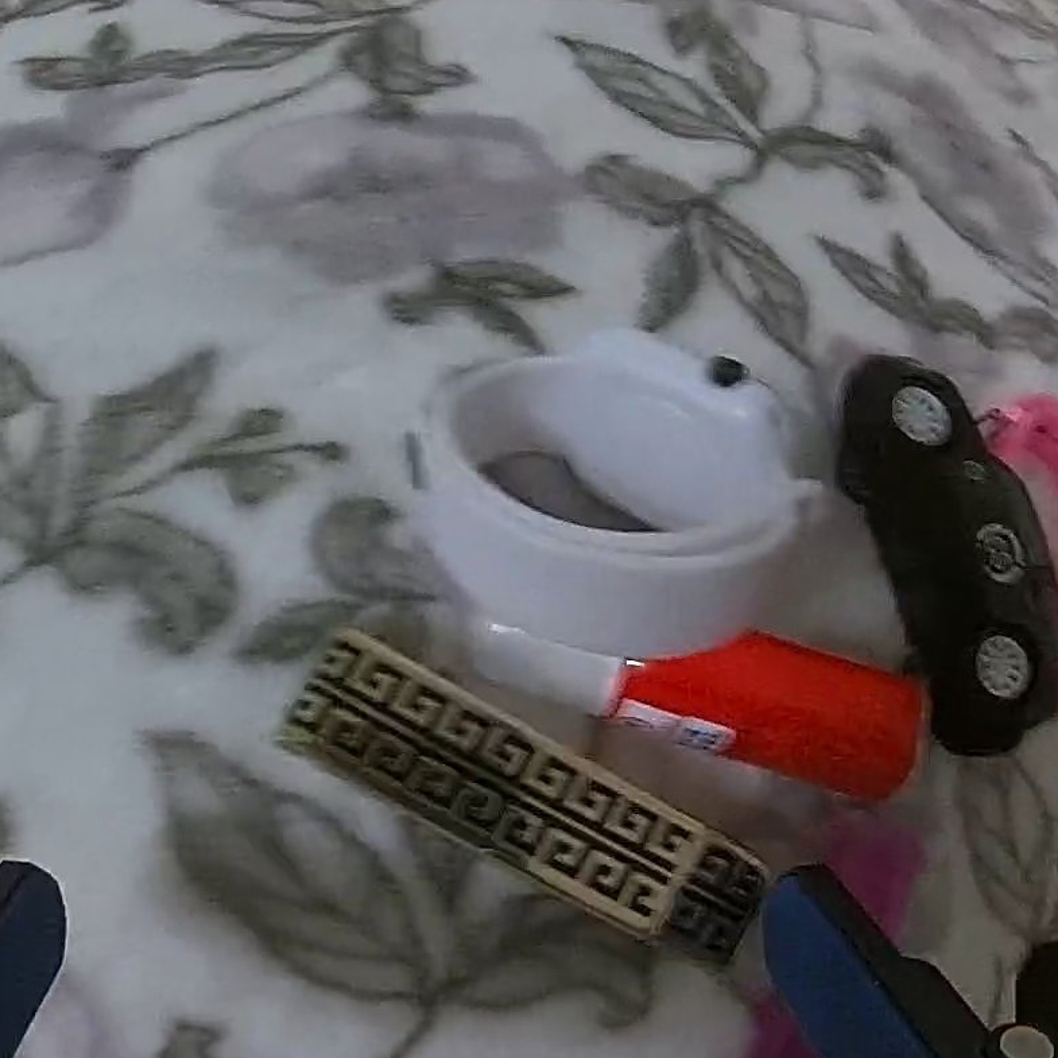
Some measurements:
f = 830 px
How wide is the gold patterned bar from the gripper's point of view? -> roughly 1.9 centimeters
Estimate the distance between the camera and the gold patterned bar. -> roughly 11.9 centimeters
